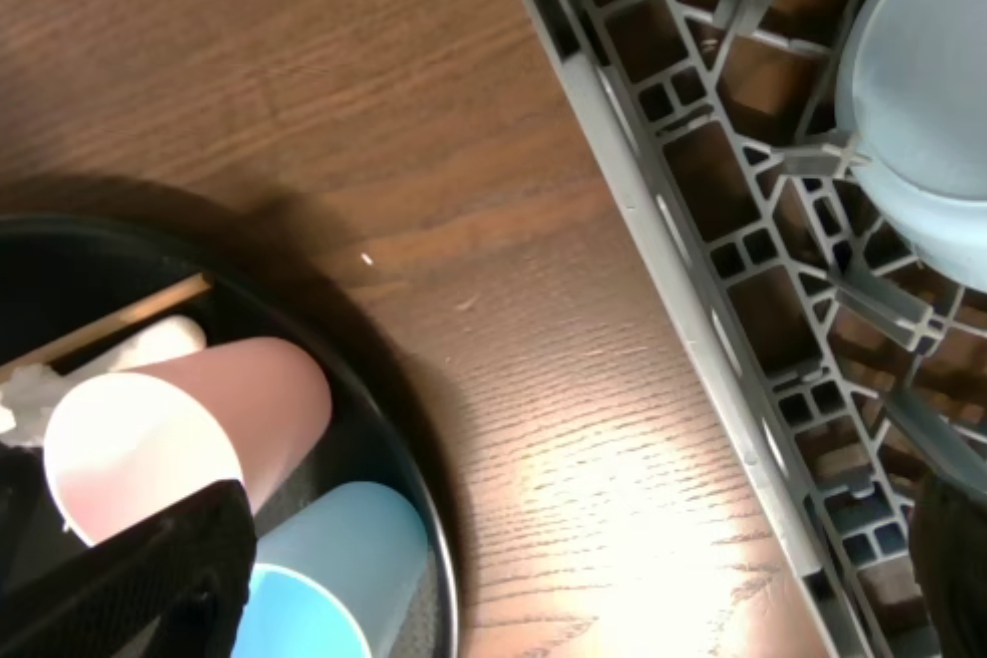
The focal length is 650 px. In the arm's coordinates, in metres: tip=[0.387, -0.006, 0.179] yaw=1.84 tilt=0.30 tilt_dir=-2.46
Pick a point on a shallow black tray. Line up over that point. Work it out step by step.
Shallow black tray: pixel (45, 273)
Where the gripper would land: (635, 307)
Offset right in the picture: about -0.280 m
Offset up in the picture: about 0.008 m
Picture right, in the arm's axes = (cos(yaw), sin(yaw)) = (cos(1.84), sin(1.84)) = (-0.266, 0.964)
Picture up, in the arm's axes = (-sin(yaw), cos(yaw)) = (-0.964, -0.266)
Move = offset right * picture right + offset up * picture up = -0.280 * (-0.266, 0.964) + 0.008 * (-0.964, -0.266) = (0.067, -0.272) m
New position = tip + move = (0.387, -0.006) + (0.067, -0.272) = (0.454, -0.278) m
Length of the move = sqrt(0.067^2 + (-0.272)^2) = 0.280 m
Lined up before the move (within 0.02 m)? 0.280 >= 0.02, so no
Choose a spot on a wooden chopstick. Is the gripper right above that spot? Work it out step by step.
Wooden chopstick: pixel (195, 285)
Where the gripper would land: (635, 307)
Offset right in the picture: about -0.195 m
Offset up in the picture: about 0.006 m
Picture right, in the arm's axes = (cos(yaw), sin(yaw)) = (cos(1.84), sin(1.84)) = (-0.266, 0.964)
Picture up, in the arm's axes = (-sin(yaw), cos(yaw)) = (-0.964, -0.266)
Move = offset right * picture right + offset up * picture up = -0.195 * (-0.266, 0.964) + 0.006 * (-0.964, -0.266) = (0.046, -0.190) m
New position = tip + move = (0.387, -0.006) + (0.046, -0.190) = (0.433, -0.196) m
Length of the move = sqrt(0.046^2 + (-0.190)^2) = 0.195 m
Lined up (within 0.02 m)? 0.195 >= 0.02, so no
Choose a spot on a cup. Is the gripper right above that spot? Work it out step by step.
Cup: pixel (213, 416)
Where the gripper would land: (635, 307)
Offset right in the picture: about -0.135 m
Offset up in the picture: about -0.026 m
Picture right, in the arm's axes = (cos(yaw), sin(yaw)) = (cos(1.84), sin(1.84)) = (-0.266, 0.964)
Picture up, in the arm's axes = (-sin(yaw), cos(yaw)) = (-0.964, -0.266)
Move = offset right * picture right + offset up * picture up = -0.135 * (-0.266, 0.964) + (-0.026) * (-0.964, -0.266) = (0.061, -0.123) m
New position = tip + move = (0.387, -0.006) + (0.061, -0.123) = (0.448, -0.129) m
Length of the move = sqrt(0.061^2 + (-0.123)^2) = 0.137 m
Lined up (within 0.02 m)? 0.137 >= 0.02, so no
